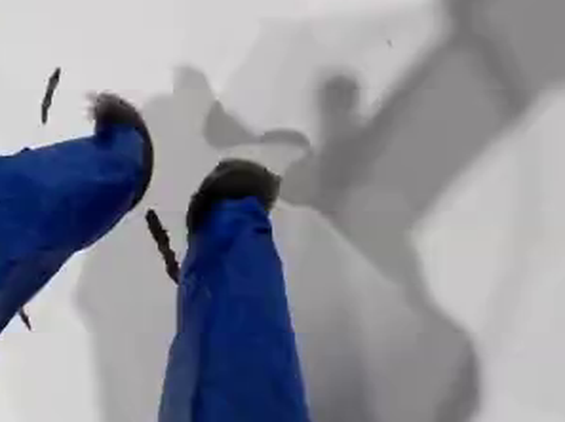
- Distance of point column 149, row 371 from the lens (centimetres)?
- 20.8 centimeters
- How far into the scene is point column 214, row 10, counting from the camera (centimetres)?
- 19.0 centimeters
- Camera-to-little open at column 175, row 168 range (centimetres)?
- 19.8 centimeters
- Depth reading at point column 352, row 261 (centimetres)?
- 18.9 centimeters
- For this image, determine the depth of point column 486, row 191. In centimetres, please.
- 17.9 centimeters
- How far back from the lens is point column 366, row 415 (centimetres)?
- 19.3 centimeters
